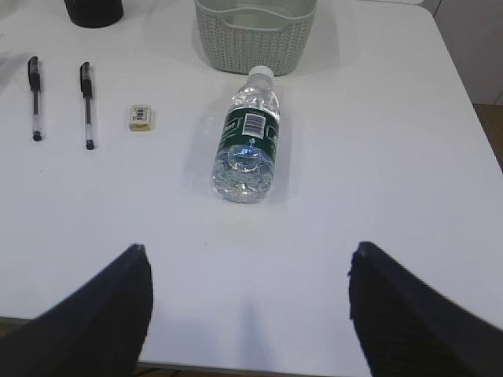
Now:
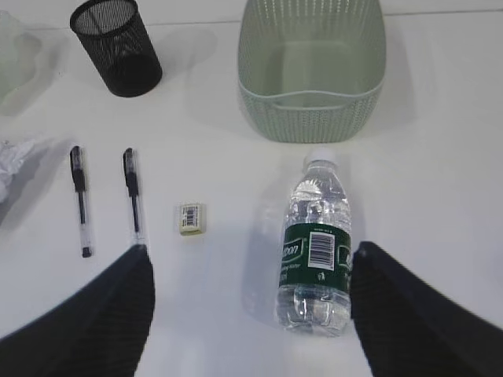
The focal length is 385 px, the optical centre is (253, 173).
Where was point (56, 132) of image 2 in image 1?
[15, 47]
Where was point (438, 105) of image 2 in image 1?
[357, 59]
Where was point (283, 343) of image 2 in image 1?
[215, 208]
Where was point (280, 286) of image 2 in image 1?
[218, 153]
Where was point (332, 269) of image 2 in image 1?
[261, 138]
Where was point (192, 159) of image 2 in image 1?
[146, 78]
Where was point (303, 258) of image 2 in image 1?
[239, 130]
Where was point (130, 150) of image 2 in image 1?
[87, 63]
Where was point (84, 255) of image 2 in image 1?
[35, 138]
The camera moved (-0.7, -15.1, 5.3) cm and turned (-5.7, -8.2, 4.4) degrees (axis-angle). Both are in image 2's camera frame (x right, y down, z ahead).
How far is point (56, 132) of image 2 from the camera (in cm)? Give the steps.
In image 1: (15, 47)
Lens distortion: small
With the camera's turn undone = (15, 47) rotated by (5.7, 8.2, -4.4) degrees = (69, 31)
Disparity in y = 31 - 132 = -101 px
Pixels from centre = 31 - 173 = -142 px
Depth = (focal length * move down - pixels from centre * move ahead) / disparity = (385 * (-15.1) - (-142) * 5.3) / (-101) = (-5813.5 - (-752.6)) / (-101) = -5060.9 / (-101) = 50.1 cm
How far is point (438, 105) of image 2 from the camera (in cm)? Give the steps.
In image 1: (357, 59)
Lens distortion: small
With the camera's turn undone = (357, 59) rotated by (5.7, 8.2, -4.4) degrees = (413, -2)
Disparity in y = -2 - 105 = -107 px
Pixels from centre = -2 - 173 = -175 px
Depth = (focal length * move down - pixels from centre * move ahead) / disparity = (385 * (-15.1) - (-175) * 5.3) / (-107) = (-5813.5 - (-927.5)) / (-107) = -4886 / (-107) = 45.7 cm
